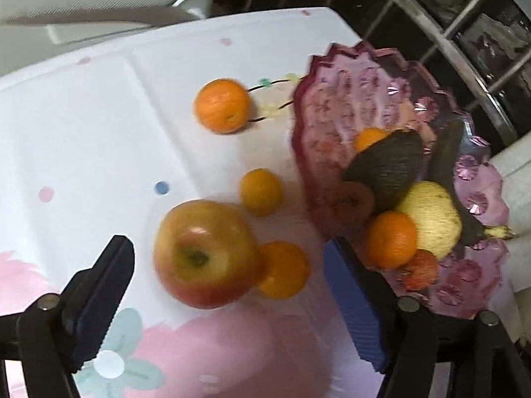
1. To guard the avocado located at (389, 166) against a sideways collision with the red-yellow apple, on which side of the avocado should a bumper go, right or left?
left
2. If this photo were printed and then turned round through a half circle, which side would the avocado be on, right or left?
left
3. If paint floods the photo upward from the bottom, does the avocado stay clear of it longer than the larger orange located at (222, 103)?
no
